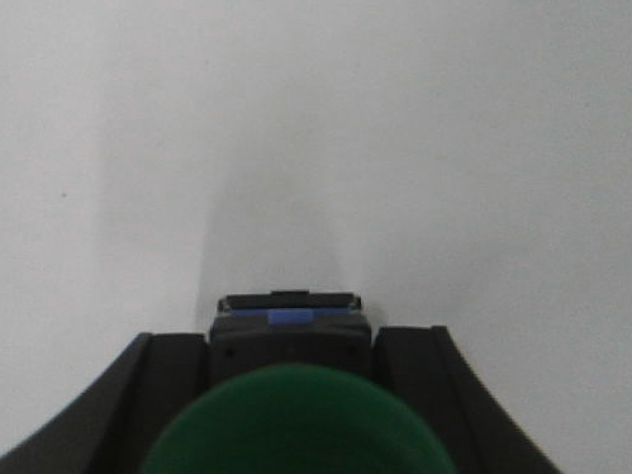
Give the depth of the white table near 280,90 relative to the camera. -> Approximately 14.9 centimeters
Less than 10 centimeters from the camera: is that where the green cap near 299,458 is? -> Yes
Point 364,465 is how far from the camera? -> Approximately 7.7 centimeters
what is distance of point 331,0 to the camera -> Approximately 14.8 centimeters
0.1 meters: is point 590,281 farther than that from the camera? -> Yes
